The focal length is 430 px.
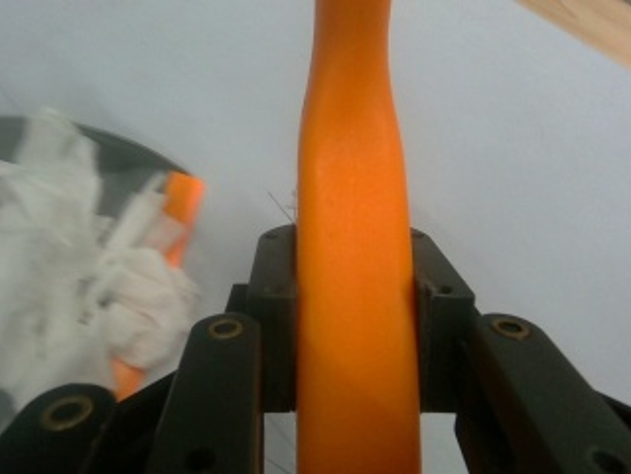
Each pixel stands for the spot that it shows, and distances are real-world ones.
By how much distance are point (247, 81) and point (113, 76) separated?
3.06 inches

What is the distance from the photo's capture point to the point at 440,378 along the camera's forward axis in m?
0.080

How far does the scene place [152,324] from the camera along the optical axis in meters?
0.182

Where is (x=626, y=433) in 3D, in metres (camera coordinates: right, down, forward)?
(0.036, 0.023, 0.050)

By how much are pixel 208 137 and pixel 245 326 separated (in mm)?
177

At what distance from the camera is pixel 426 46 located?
26.8 centimetres

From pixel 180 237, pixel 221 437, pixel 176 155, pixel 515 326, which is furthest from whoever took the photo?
pixel 176 155

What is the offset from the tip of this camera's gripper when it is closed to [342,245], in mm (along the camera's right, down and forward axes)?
(0, -5, -28)

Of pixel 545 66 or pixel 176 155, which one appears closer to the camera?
pixel 176 155

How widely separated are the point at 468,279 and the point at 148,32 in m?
0.233

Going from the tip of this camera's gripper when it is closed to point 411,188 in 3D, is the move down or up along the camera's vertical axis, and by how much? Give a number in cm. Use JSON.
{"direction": "up", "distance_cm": 3.1}

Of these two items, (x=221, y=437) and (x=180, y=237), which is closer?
(x=221, y=437)

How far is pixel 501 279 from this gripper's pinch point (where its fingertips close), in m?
0.123

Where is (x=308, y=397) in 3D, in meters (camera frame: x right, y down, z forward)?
(-0.001, 0.029, 0.078)

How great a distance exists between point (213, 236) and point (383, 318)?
0.457ft

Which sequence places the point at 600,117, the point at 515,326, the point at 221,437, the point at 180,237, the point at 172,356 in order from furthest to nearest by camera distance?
the point at 600,117, the point at 180,237, the point at 172,356, the point at 515,326, the point at 221,437

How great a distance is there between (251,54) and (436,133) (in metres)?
0.119

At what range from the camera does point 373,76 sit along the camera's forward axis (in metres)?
0.094

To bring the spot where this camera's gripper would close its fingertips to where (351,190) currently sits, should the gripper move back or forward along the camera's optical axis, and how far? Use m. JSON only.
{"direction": "back", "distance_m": 0.024}

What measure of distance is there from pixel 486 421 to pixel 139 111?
0.229 meters

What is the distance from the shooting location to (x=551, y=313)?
197mm

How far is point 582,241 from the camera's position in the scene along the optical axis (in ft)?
0.702

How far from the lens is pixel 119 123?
0.229m

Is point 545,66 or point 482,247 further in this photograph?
point 545,66

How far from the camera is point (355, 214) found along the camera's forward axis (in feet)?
0.285

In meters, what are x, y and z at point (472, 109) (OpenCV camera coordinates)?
(0.089, -0.073, 0.247)

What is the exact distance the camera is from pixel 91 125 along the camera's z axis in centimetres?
22.8
